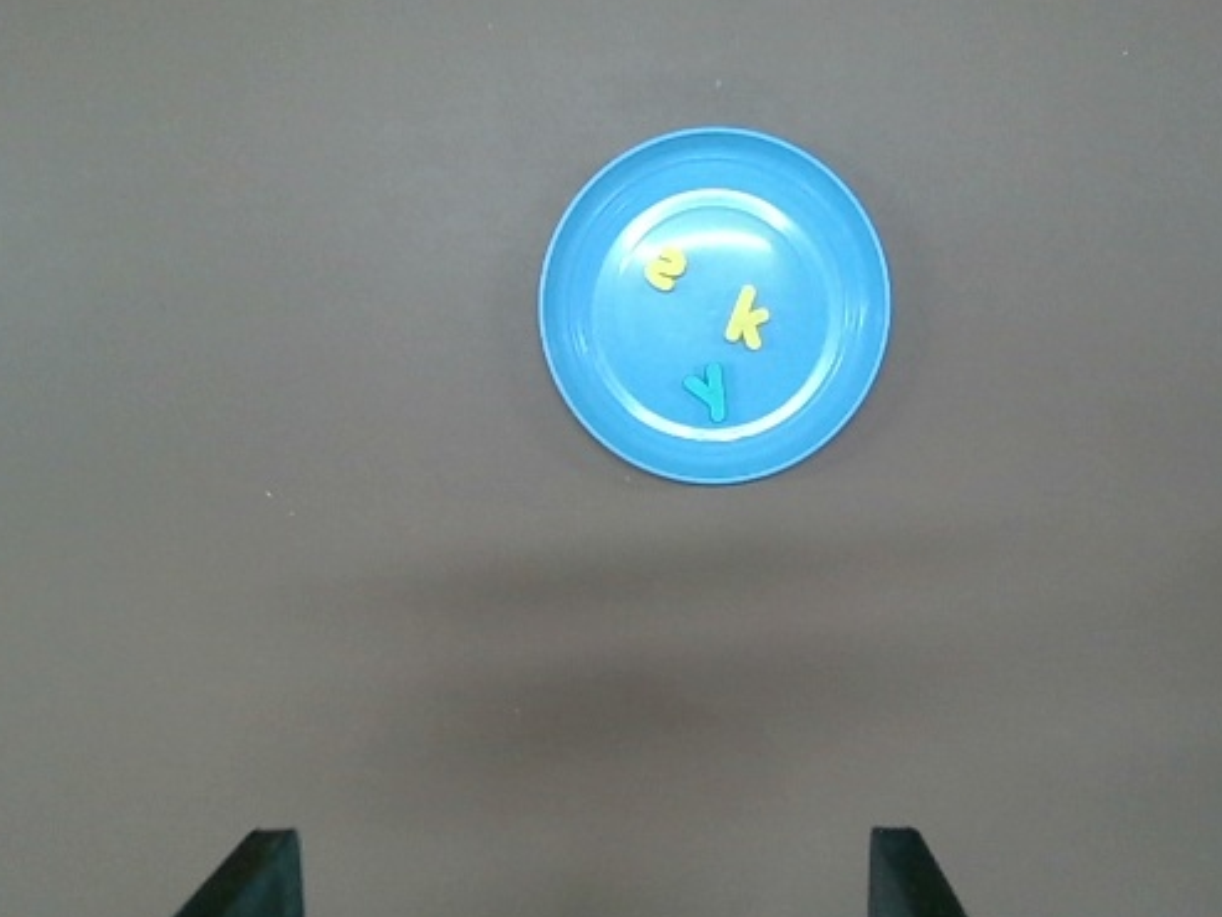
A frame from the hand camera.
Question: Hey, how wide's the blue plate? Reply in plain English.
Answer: 19.9 cm

